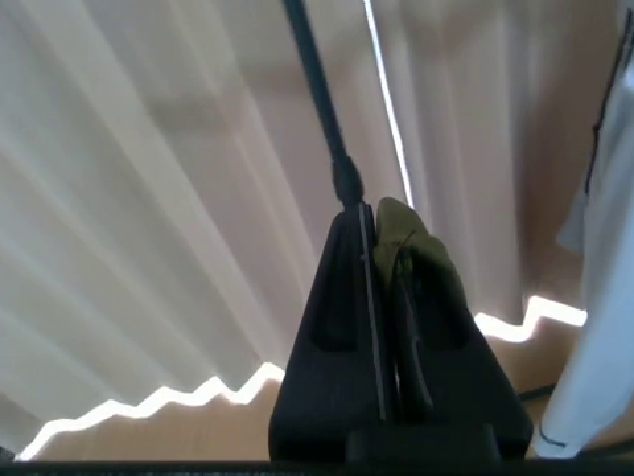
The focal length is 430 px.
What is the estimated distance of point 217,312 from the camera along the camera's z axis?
39.27 inches

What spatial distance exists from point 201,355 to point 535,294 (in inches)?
34.14

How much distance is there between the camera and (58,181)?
0.743 metres

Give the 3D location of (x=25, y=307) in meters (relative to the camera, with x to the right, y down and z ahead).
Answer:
(-0.626, 0.150, 0.946)

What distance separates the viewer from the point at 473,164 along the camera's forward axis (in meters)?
0.737

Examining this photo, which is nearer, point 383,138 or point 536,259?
point 383,138

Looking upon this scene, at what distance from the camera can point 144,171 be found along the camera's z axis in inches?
28.80

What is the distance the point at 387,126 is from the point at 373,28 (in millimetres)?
154

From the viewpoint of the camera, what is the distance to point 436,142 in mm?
710

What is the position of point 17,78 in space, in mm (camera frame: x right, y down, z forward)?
(-430, -230, 632)

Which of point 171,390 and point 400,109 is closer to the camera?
point 400,109

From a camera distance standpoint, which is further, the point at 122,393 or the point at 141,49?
the point at 122,393

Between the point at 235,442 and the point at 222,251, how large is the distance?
1.974 ft

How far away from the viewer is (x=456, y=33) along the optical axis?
0.596 metres

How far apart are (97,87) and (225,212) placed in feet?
0.926

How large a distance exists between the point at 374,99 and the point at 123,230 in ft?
1.710

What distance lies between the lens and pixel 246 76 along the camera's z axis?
639 mm

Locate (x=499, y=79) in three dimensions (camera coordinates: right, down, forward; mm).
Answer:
(284, -246, 644)

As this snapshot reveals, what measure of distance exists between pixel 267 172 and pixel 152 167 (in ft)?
0.625

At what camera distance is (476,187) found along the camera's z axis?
0.770 m

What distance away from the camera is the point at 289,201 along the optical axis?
31.06 inches
